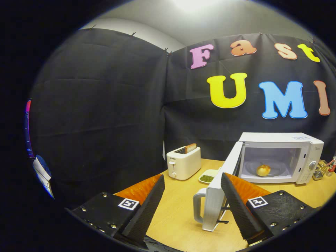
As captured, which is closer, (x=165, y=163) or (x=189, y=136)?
(x=189, y=136)

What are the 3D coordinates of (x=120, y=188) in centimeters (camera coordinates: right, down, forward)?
(-39.8, 53.5, 70.7)

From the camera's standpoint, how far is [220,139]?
0.752 m

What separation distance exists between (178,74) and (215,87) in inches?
16.51

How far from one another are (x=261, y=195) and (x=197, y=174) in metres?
0.559

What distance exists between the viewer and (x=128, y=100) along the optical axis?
31.11 inches

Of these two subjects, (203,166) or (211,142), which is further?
(211,142)

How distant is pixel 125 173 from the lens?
0.759 meters

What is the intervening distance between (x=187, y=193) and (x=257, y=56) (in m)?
1.127

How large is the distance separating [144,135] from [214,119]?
21.53 inches

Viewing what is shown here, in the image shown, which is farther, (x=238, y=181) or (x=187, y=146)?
(x=187, y=146)

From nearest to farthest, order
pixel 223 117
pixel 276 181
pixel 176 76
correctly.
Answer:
pixel 276 181 → pixel 223 117 → pixel 176 76

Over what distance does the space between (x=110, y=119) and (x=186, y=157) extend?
22.13 inches

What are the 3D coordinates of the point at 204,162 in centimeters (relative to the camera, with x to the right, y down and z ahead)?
(24.3, 28.4, 72.0)

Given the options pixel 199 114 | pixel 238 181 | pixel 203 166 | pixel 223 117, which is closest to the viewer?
pixel 238 181

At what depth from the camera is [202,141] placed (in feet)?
2.758

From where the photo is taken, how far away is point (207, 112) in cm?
81.9

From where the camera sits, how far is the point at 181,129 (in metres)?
0.947

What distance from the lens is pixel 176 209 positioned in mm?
305

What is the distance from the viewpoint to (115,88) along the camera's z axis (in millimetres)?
715

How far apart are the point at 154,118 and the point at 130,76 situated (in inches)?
17.74

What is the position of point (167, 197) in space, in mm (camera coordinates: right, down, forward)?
(-20, 334, 389)

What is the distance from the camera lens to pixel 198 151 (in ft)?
1.905
